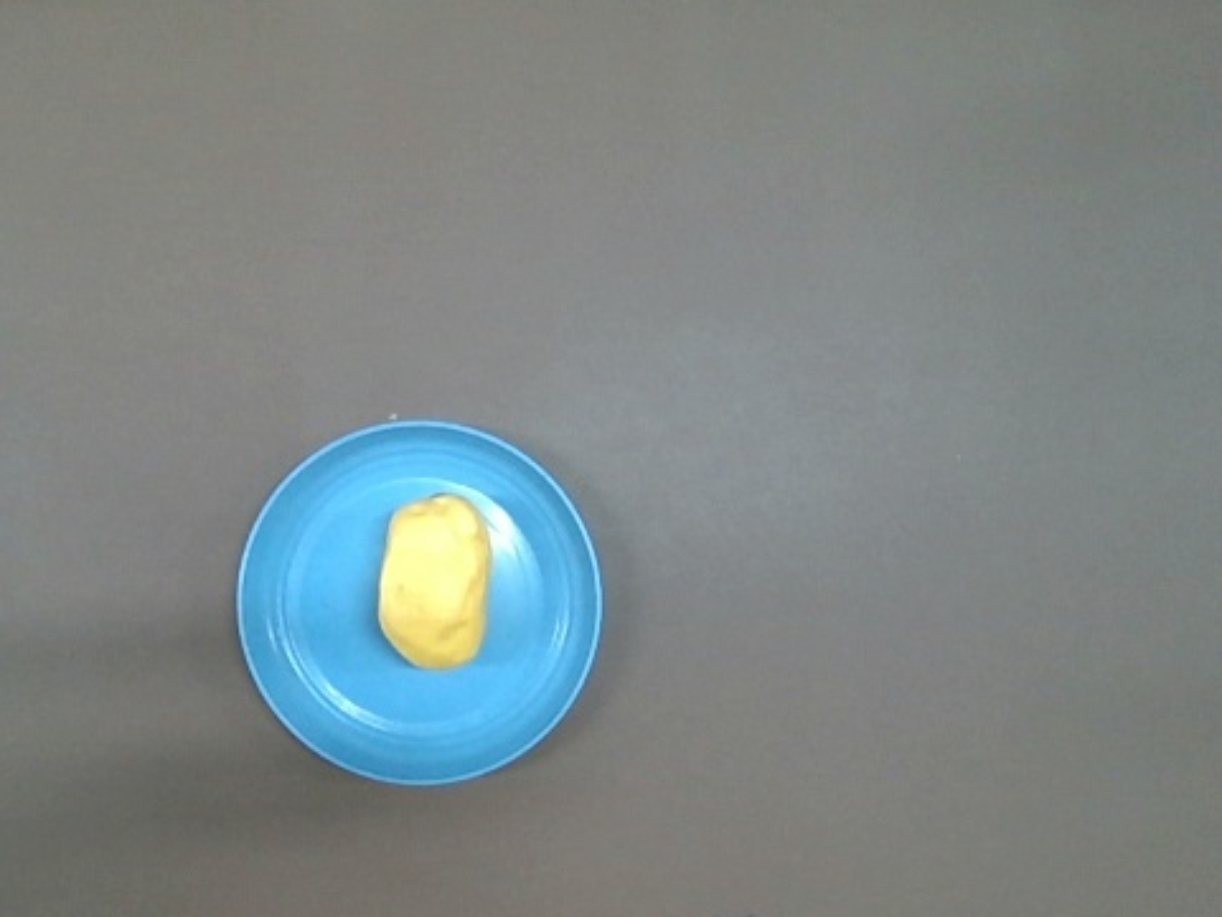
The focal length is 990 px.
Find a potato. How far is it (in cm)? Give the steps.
Location: (435, 582)
Opposite edges: (427, 669), (440, 497)
Size in the image = sqrt((440 - 427)^2 + (669 - 497)^2) = 172 px
Actual size: about 9.0 cm
Distance = focal length * actual size / size in the image = 990 * 9.0 / 172 = 51.8 cm
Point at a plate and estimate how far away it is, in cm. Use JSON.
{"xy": [306, 654], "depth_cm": 54.9}
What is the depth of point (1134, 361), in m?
0.535
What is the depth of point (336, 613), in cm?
55.0
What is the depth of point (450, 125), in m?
0.538
